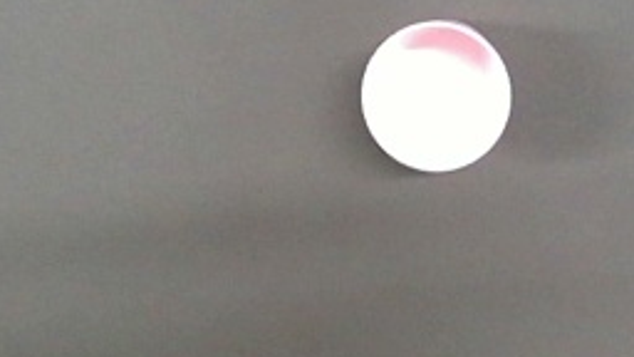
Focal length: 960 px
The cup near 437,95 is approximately 8 cm in width.
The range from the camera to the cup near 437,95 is 55 cm.
